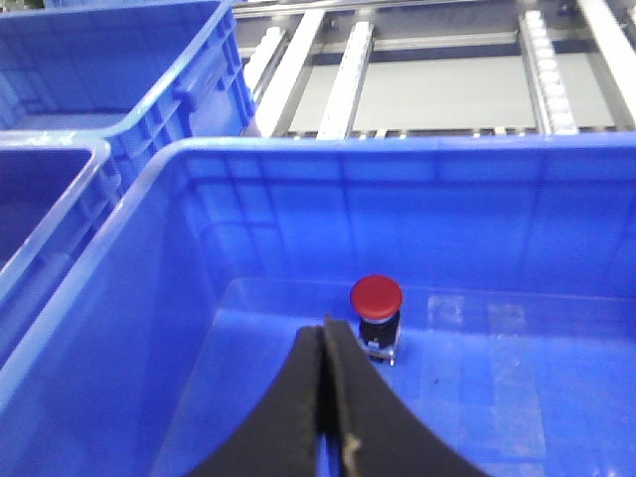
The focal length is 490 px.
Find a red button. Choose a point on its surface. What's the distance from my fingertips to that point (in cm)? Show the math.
Where the fingertips would meet: at (324, 360), depth ≈ 11.7 cm
Red button: at (376, 297), depth ≈ 35.5 cm
Forward = object depth − fingertip depth = 35.5 − 11.7 = 23.8 cm
Right of the fingertips ≈ 3.9 cm
Down from the fingertips ≈ 1.9 cm
Total distance = √(forward² + right² + down²) = √(23.8² + 3.9² + 1.9²) = 24.2 cm
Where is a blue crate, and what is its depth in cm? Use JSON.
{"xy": [239, 240], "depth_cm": 44.0}
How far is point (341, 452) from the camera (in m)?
0.071
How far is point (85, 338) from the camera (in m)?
0.285
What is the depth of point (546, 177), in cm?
33.3
